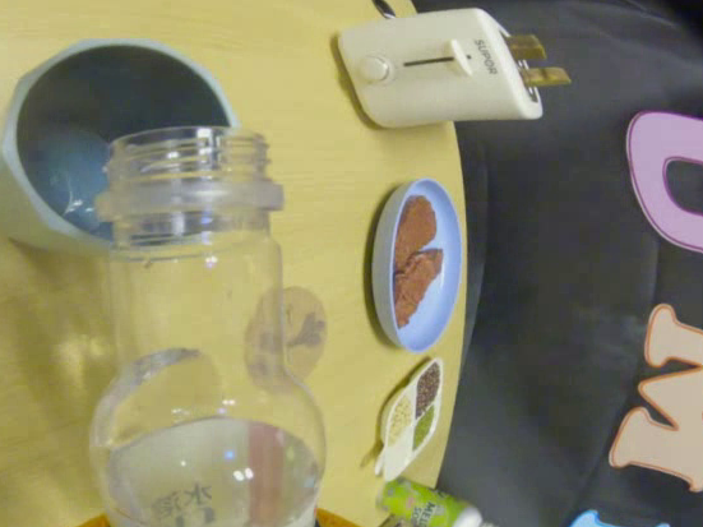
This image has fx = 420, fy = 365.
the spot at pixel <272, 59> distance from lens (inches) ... 12
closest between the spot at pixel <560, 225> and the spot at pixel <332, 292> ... spot at pixel <332, 292>
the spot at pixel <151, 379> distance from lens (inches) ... 3
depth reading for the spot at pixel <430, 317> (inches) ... 19
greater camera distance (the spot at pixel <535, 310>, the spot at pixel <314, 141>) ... spot at pixel <535, 310>
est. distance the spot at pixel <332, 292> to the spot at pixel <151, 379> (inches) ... 11
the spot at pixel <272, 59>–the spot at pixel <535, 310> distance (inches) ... 26
